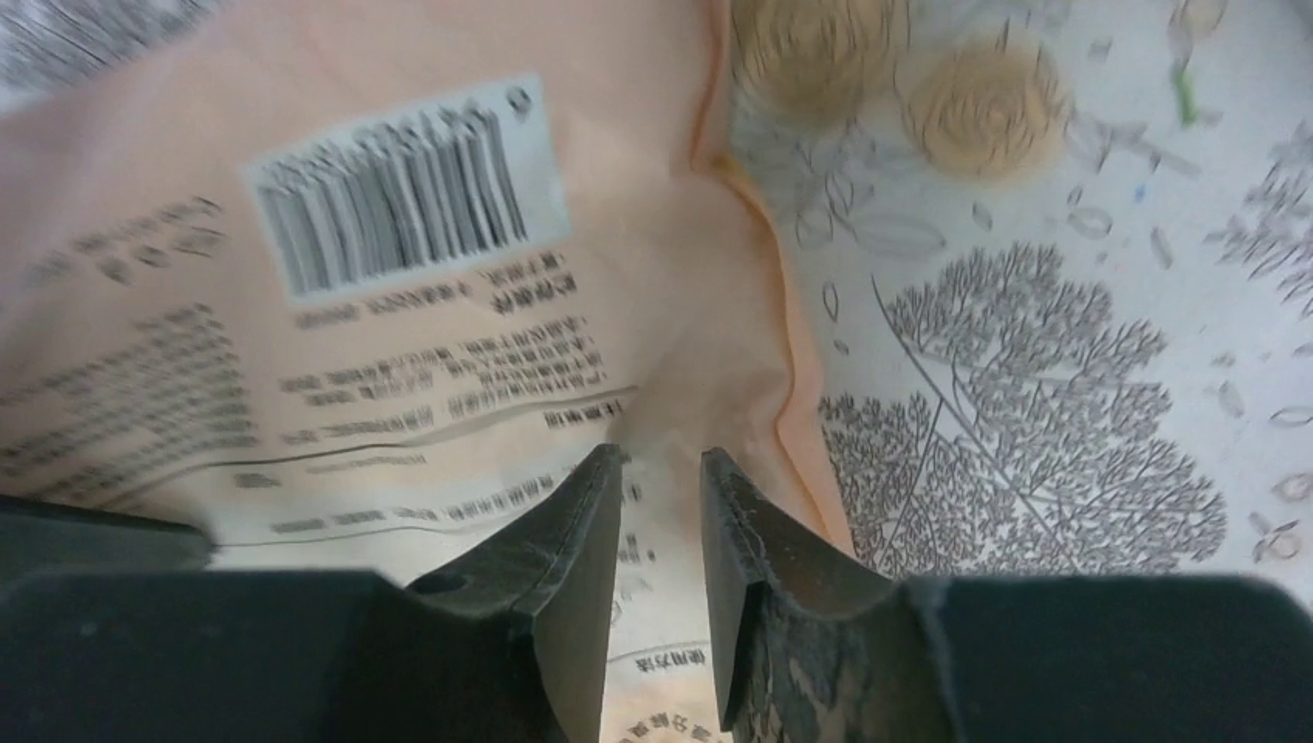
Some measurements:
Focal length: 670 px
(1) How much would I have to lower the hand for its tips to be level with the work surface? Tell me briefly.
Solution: The tips are 0.9 in up.
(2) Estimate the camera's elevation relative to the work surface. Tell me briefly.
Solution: The camera is at 6.4 in.
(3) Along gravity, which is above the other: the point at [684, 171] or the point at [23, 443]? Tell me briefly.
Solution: It's the point at [23, 443].
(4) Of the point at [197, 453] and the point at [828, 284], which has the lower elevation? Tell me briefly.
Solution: It's the point at [828, 284].
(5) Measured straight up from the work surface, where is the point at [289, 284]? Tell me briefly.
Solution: Its height is 1.1 in.
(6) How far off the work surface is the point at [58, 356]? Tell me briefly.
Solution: It's 1.5 in up.
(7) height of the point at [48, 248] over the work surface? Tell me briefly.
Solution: Its height is 1.6 in.
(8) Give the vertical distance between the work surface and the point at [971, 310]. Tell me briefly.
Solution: It's 0.0 in up.
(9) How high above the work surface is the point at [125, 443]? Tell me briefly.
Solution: Its height is 1.1 in.
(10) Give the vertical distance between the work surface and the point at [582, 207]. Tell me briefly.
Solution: It's 0.8 in up.
